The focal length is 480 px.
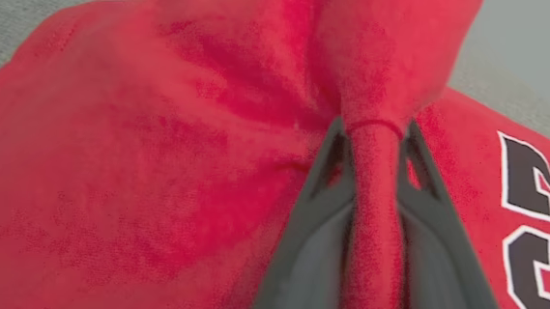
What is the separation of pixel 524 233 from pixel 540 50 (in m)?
0.46

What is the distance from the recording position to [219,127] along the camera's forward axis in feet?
0.44

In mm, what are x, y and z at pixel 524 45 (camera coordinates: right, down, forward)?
(316, -138, 543)

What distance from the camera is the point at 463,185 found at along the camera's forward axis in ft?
0.60

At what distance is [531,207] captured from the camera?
0.19m

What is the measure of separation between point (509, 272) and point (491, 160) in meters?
0.05

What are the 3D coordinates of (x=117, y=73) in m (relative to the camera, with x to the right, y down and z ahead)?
(-0.044, -0.024, 0.146)

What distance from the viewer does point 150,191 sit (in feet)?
0.44

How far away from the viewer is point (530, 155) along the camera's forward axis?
0.21 m

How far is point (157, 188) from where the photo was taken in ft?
0.44

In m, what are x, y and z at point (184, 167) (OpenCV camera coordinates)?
(-0.023, 0.003, 0.134)

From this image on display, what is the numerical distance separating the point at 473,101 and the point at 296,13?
0.13 meters

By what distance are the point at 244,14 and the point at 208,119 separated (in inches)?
1.26

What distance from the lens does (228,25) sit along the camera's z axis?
13.9 centimetres

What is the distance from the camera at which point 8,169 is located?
0.468 feet

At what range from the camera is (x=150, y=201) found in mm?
134
